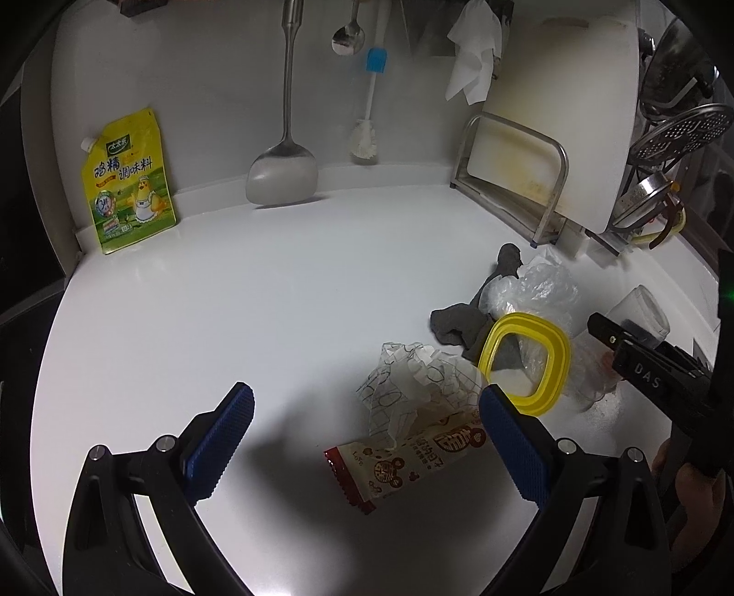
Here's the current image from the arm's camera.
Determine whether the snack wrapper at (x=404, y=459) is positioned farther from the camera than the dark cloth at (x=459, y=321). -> nope
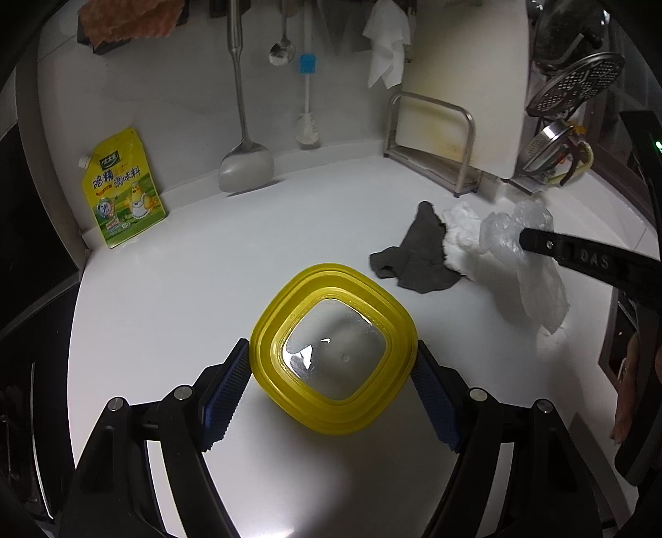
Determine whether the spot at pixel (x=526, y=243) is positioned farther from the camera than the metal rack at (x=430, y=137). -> nope
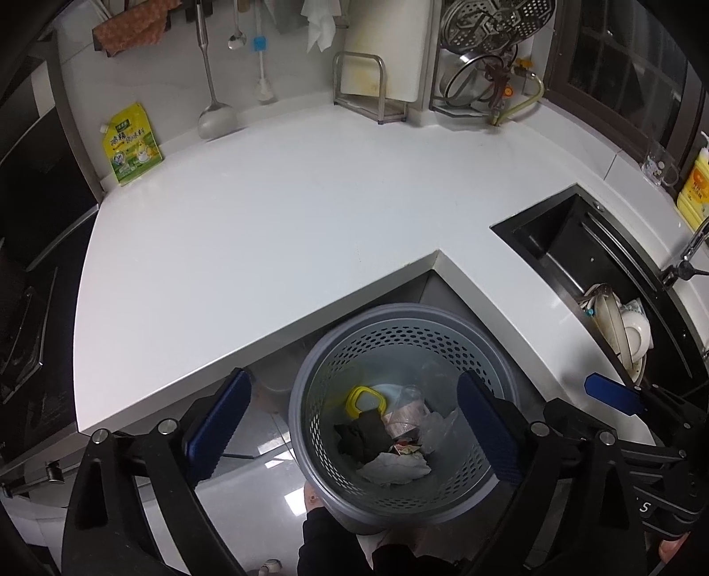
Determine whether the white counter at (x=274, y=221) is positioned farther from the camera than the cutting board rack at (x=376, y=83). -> nope
